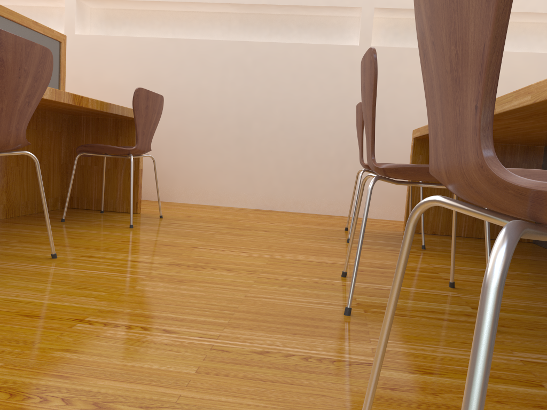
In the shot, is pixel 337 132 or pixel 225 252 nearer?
pixel 225 252

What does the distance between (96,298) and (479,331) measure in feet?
3.67

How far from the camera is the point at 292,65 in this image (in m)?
3.38

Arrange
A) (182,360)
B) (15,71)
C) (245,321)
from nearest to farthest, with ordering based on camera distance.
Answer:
(182,360), (245,321), (15,71)

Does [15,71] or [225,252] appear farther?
[225,252]

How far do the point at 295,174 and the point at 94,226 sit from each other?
1.58 meters

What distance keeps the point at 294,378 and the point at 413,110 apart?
2804 millimetres

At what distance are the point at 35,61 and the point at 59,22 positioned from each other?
2.77 metres

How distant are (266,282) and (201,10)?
9.21 feet

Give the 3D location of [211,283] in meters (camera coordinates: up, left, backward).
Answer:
(-0.24, 0.19, -1.43)

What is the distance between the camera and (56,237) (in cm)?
197

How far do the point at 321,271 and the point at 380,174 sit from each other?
1.66ft

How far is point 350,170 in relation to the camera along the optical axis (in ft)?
11.2

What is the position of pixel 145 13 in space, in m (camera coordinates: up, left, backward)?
(1.50, 1.00, -3.70)

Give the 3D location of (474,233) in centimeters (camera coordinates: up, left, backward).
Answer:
(-16, -118, -277)

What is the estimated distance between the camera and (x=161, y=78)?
3513 mm

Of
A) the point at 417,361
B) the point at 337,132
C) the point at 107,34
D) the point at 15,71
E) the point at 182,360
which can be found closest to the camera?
the point at 182,360

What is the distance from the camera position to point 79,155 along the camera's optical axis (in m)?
2.39

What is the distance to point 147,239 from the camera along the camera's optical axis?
6.76ft

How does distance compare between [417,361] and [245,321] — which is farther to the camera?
[245,321]

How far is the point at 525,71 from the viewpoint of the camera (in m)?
3.20

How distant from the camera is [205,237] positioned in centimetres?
219

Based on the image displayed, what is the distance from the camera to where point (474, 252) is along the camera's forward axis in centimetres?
230
